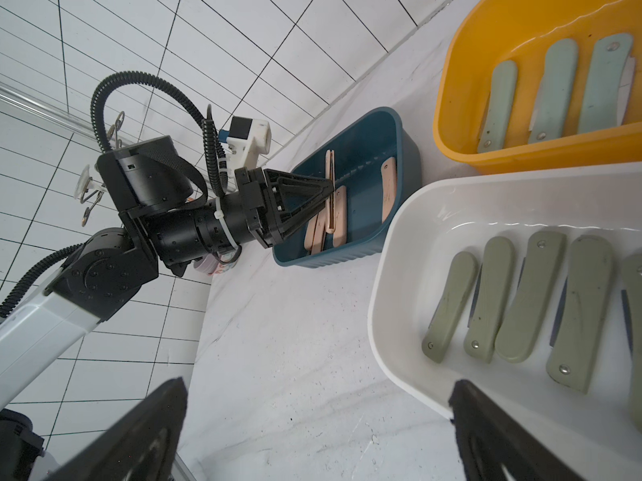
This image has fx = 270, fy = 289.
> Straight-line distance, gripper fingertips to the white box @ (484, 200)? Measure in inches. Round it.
approximately 8 in
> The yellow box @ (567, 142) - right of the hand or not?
yes
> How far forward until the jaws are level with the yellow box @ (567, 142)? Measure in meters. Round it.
approximately 0.12 m
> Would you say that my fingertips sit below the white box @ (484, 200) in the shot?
yes
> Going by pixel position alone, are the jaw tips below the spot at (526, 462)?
no
